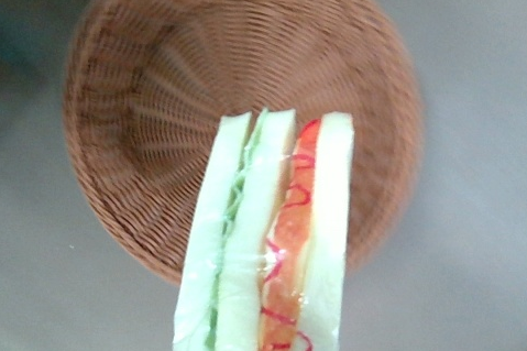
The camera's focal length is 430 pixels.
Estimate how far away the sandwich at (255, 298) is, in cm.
11.8
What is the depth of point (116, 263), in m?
0.454
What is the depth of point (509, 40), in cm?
35.4
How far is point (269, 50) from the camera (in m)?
0.359
